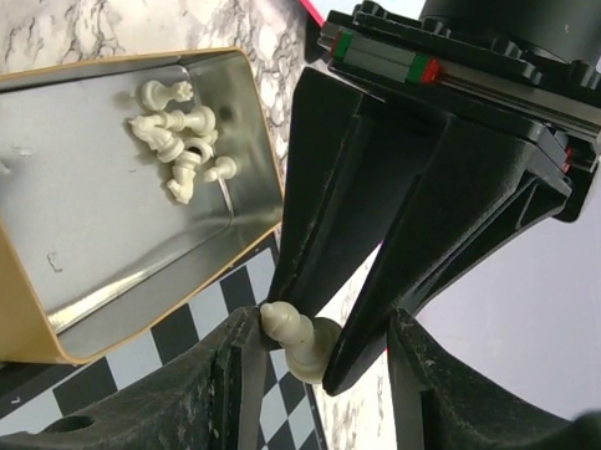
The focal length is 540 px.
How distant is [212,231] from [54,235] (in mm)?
117

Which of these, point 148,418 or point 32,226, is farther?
point 32,226

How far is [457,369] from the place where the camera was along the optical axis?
0.305 ft

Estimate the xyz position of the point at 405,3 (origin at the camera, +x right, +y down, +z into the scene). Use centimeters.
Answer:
(9.9, -20.9, 51.0)

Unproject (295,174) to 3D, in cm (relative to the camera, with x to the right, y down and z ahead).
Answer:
(-0.1, -1.4, 15.2)

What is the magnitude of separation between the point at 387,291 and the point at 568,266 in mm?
580

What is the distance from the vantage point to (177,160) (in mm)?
341

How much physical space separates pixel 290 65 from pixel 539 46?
366 millimetres

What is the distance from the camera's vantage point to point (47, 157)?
27.4cm

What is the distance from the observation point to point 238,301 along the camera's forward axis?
0.37 meters

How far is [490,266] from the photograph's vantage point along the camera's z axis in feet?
2.22

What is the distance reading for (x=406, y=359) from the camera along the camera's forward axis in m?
0.10

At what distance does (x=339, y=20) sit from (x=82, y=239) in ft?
0.63

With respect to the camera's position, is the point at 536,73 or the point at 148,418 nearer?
the point at 148,418

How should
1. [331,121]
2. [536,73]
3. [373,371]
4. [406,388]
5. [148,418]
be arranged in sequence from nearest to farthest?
[148,418] → [406,388] → [536,73] → [331,121] → [373,371]

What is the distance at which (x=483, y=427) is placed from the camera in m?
0.07

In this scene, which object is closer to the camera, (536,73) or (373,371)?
(536,73)

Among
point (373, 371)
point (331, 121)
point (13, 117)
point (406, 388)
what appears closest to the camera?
point (406, 388)

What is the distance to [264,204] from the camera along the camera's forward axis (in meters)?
0.38

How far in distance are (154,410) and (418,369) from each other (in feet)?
0.15

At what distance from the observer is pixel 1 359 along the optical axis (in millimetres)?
240

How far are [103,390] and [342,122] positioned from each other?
0.20 meters

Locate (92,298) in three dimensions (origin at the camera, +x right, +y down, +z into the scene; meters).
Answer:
(-0.107, 0.039, 0.287)
